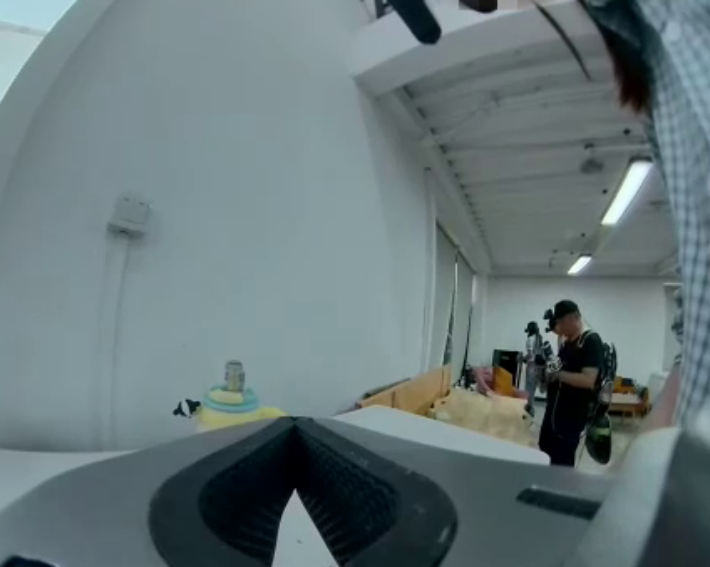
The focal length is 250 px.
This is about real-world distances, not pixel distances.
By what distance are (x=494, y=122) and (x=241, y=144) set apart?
191.3cm

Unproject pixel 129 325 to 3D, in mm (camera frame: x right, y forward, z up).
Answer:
(-475, 396, -87)

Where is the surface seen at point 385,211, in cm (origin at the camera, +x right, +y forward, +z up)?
(17.5, 139.5, 39.1)

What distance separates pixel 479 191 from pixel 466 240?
0.957 m

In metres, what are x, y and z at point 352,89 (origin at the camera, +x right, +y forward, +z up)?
(0.039, 1.197, 1.030)

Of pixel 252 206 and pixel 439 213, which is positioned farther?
pixel 439 213

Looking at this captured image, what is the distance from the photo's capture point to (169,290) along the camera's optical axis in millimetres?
478

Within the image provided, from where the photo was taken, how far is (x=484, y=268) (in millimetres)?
4686

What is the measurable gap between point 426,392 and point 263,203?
5.529 ft

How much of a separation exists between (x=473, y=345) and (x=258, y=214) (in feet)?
15.707

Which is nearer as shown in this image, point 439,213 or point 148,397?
point 148,397

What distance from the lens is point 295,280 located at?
822 millimetres

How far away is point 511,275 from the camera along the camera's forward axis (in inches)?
183.29

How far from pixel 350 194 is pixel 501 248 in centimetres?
392.1

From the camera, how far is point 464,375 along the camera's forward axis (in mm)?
4200

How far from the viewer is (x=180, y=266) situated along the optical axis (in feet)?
1.646

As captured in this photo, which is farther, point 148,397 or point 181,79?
point 181,79

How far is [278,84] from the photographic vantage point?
77.5 centimetres

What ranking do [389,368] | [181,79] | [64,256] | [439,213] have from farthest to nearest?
1. [439,213]
2. [389,368]
3. [181,79]
4. [64,256]

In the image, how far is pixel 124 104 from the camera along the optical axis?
36.5cm

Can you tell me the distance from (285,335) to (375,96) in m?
1.487

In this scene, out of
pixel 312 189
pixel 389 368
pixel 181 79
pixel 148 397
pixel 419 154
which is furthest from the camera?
pixel 419 154

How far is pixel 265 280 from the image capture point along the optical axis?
2.355 ft
